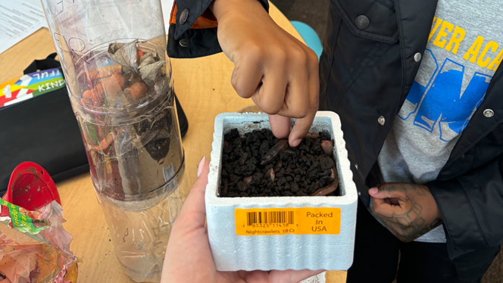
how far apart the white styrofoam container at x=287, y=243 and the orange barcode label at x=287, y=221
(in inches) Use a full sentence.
The straight-line distance between the white styrofoam container at x=287, y=243 and the orange barcode label at x=287, y=221 is 0.9 in.
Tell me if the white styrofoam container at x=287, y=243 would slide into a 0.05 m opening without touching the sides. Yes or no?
No.
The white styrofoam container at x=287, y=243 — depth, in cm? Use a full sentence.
The white styrofoam container at x=287, y=243 sits 39.9 cm from the camera.
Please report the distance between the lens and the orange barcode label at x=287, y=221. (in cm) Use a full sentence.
In this image, the depth of the orange barcode label at x=287, y=221 is roughly 38.6 cm.
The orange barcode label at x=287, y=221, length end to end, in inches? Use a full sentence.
Judging from the image, the orange barcode label at x=287, y=221 is about 2.9 in long.
